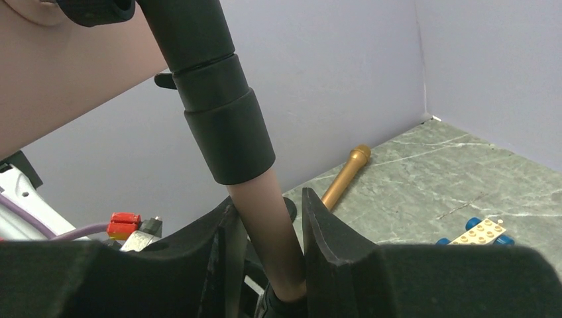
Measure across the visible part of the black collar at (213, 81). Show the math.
True size ≈ 2.2 cm
Edge pixels: (179, 96), (243, 70)
Size in pixels = √((243 - 179)² + (96 - 70)²) = 69 px
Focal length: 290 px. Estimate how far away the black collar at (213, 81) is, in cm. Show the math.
Distance = focal length · true size / size in pixels = 290 · 2.2 / 69 = 9.2 cm
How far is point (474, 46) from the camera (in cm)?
57.1
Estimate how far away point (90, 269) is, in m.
0.032
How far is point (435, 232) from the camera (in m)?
0.496
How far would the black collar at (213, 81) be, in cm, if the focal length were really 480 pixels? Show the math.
Distance = focal length · true size / size in pixels = 480 · 2.2 / 69 = 15.3 cm
